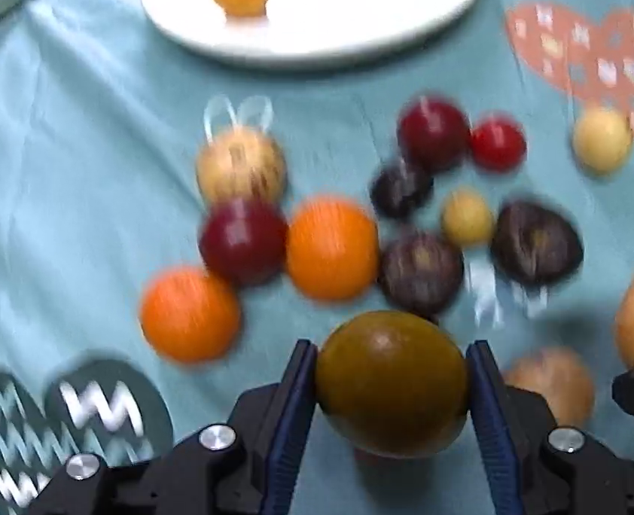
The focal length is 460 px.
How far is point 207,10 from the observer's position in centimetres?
29.0

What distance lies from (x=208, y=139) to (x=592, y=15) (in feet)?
0.983

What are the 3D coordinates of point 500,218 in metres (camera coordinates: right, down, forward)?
(0.087, -0.018, 0.207)

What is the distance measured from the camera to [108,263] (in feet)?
0.755

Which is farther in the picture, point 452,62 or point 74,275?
point 452,62

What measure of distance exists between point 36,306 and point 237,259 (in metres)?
0.130

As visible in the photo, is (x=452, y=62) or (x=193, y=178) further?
(x=452, y=62)

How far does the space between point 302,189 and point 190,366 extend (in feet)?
0.344

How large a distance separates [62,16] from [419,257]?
0.359m

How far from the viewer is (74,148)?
261mm

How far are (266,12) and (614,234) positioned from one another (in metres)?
0.265

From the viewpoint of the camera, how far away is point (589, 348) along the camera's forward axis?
195 millimetres

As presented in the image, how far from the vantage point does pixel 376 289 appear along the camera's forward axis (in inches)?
8.42

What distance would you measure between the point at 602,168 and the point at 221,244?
20.2cm

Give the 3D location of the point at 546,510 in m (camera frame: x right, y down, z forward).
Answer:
(0.036, 0.043, 0.061)

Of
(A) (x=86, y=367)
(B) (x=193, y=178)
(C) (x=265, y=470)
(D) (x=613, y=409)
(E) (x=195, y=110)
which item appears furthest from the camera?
(E) (x=195, y=110)

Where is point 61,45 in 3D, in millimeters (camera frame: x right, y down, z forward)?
(-206, -158, 294)

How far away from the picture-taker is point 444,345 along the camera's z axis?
0.108 meters

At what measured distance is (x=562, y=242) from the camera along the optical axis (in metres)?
0.195

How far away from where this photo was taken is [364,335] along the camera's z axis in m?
0.108

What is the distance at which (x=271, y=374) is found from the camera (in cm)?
20.3

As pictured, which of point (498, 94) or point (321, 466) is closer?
point (321, 466)

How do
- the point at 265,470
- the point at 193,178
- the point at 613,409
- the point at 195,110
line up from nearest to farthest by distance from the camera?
the point at 265,470 < the point at 613,409 < the point at 193,178 < the point at 195,110
